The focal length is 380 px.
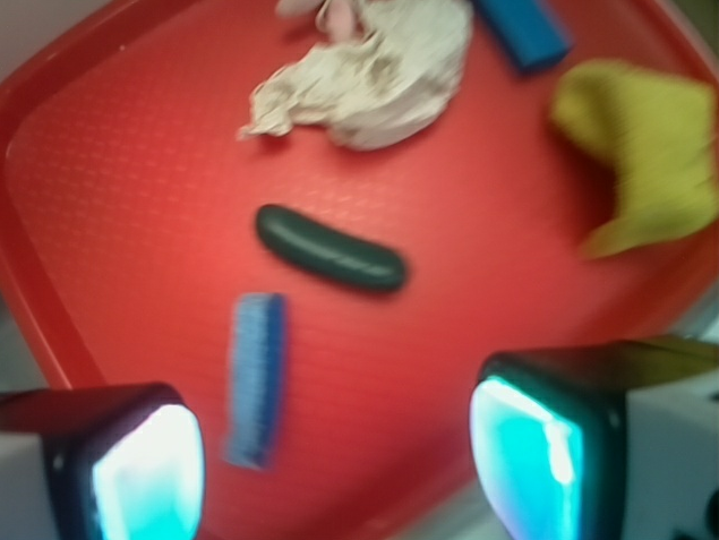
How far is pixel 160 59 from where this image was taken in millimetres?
198

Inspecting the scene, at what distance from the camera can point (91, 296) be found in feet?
0.592

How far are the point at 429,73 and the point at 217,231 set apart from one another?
12.9 centimetres

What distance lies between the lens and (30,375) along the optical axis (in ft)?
0.560

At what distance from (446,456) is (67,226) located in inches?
8.85

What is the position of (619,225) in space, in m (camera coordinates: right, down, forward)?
(0.116, -0.020, 0.165)

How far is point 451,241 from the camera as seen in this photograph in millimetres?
188

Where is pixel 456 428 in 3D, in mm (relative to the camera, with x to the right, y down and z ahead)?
(46, 75, 176)

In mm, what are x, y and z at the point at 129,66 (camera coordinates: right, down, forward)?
(-130, -116, 197)

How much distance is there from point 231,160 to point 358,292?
0.314ft

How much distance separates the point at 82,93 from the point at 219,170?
0.322 ft

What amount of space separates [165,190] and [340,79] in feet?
0.347

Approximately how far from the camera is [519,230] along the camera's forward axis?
19.0 centimetres

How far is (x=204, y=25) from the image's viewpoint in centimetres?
20.1

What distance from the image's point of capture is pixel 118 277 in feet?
0.598

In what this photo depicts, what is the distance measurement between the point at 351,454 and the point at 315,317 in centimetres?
6.7

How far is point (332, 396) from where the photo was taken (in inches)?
6.99

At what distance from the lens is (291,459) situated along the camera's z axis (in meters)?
0.174
